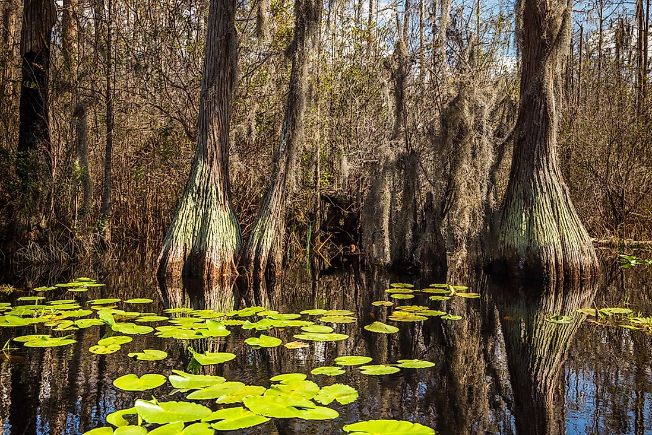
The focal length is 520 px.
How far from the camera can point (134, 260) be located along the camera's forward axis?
26.9ft

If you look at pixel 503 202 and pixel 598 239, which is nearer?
pixel 503 202

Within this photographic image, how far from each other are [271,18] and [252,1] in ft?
1.47

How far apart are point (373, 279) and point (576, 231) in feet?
8.27

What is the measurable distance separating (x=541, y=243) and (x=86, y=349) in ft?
16.6

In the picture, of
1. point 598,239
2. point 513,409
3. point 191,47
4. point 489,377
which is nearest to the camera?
point 513,409

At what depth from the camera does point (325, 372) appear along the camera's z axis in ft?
9.18

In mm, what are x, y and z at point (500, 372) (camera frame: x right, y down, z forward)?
(969, 865, 2918)

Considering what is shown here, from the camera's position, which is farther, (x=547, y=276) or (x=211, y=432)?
(x=547, y=276)

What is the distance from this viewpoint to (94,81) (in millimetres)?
8561

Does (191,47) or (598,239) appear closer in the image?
(191,47)

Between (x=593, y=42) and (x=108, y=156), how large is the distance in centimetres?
1075

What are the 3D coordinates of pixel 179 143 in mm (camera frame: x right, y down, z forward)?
(-2555, -1295, 9156)

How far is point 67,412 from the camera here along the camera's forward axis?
2.27 meters

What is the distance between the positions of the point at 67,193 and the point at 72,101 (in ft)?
4.84

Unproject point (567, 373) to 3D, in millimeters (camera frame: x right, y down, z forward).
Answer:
(1316, 851, 2860)

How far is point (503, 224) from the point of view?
6625mm

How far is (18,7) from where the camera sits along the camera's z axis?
9545 mm

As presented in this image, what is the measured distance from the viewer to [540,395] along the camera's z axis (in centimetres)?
256

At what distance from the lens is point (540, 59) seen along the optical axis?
21.4ft

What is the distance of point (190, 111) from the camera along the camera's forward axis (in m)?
8.63

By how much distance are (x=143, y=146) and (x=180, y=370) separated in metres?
7.76

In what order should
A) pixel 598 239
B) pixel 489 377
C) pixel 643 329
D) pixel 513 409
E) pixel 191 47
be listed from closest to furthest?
1. pixel 513 409
2. pixel 489 377
3. pixel 643 329
4. pixel 191 47
5. pixel 598 239
